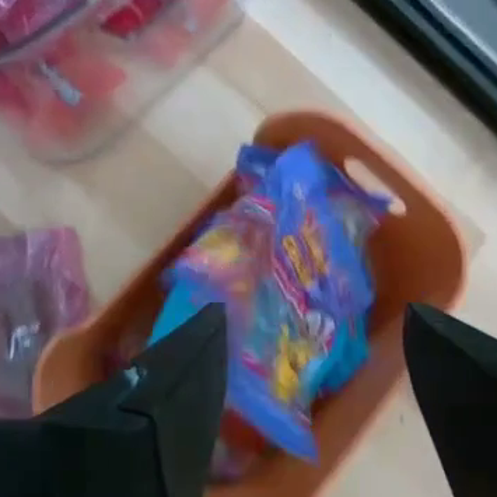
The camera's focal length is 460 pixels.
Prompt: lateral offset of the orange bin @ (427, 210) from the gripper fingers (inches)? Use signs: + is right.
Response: 1.9

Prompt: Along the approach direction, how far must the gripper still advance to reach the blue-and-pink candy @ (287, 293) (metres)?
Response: 0.054

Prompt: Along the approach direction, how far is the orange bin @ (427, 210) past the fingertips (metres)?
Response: 0.086

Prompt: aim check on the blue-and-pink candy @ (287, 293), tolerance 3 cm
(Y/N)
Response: Y

